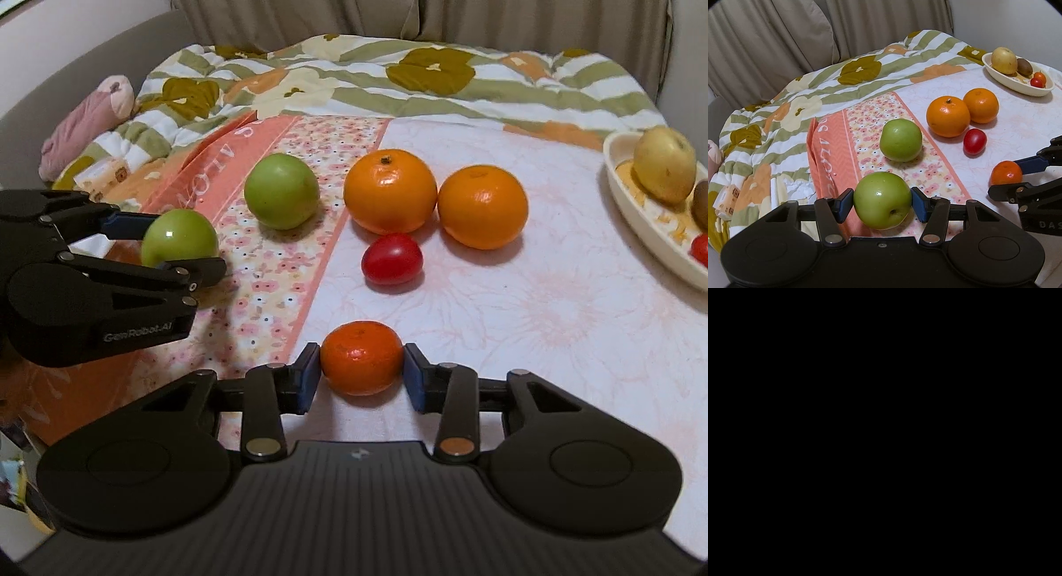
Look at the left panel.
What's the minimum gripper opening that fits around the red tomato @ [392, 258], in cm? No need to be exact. 4 centimeters
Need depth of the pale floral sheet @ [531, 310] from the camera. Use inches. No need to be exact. 7 inches
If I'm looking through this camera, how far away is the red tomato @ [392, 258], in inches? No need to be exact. 7 inches
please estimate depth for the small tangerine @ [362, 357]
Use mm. 130 millimeters
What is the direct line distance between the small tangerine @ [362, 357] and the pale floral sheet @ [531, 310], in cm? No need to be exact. 11 centimeters
